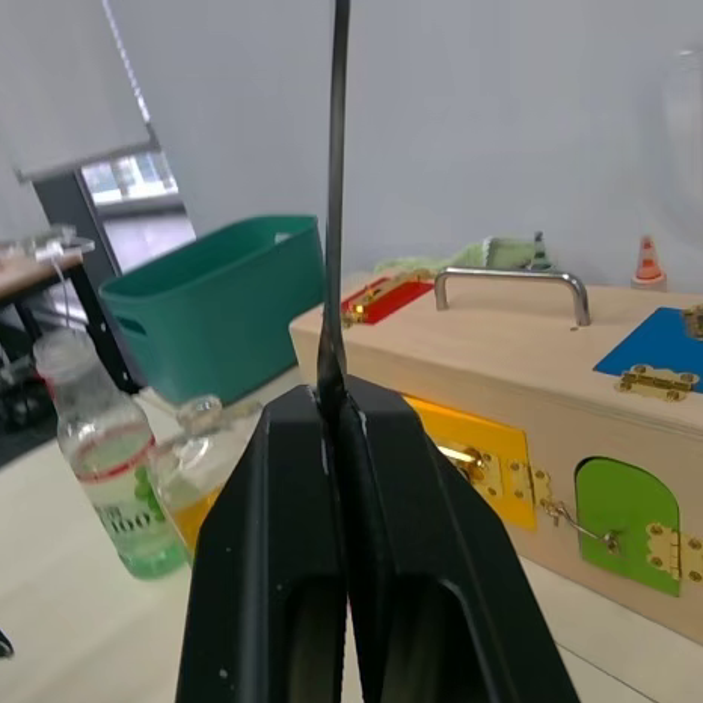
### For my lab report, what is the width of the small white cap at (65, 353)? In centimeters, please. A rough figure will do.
4 centimeters

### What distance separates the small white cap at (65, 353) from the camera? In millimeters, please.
390 millimeters

